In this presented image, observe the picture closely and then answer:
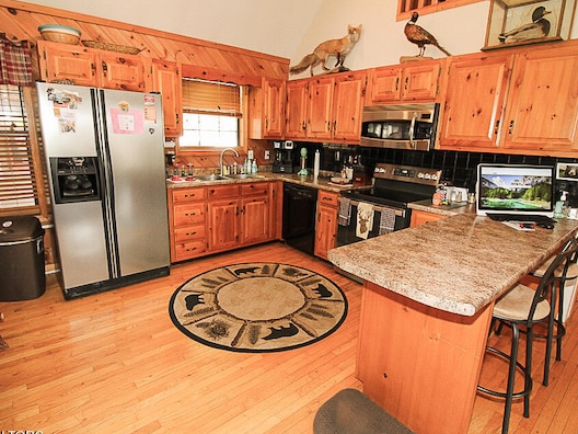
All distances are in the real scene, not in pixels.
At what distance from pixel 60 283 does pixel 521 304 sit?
3868 millimetres

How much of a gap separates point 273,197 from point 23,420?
10.8ft

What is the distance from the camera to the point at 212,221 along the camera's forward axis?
4.03 m

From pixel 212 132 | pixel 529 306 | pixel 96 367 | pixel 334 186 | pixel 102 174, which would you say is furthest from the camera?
pixel 212 132

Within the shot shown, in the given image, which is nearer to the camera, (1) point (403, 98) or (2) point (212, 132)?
(1) point (403, 98)

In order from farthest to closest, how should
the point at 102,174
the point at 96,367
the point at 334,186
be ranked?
the point at 334,186, the point at 102,174, the point at 96,367

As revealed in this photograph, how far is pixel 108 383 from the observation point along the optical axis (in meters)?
2.10

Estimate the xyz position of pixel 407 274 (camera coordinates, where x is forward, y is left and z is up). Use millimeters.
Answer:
(1389, -494, -240)

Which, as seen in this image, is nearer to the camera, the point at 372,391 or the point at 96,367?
the point at 372,391

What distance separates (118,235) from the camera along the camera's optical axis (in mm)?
3267

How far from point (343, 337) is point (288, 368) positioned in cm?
57

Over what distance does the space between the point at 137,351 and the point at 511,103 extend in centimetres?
343

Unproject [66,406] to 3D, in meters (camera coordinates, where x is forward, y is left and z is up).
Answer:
(1.90, 1.27, -1.08)

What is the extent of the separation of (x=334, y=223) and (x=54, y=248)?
119 inches

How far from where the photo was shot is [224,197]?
4.07 metres

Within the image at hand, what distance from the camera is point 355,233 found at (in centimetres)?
357

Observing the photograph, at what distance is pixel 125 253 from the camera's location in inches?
131

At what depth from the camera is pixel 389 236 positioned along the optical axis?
1952 mm

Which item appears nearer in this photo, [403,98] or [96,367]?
[96,367]

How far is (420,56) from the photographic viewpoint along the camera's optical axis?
11.0 ft

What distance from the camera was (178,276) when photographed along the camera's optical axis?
3669mm

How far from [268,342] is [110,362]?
3.61ft

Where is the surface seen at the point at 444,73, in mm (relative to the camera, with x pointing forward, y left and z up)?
(3064, -1415, 1292)
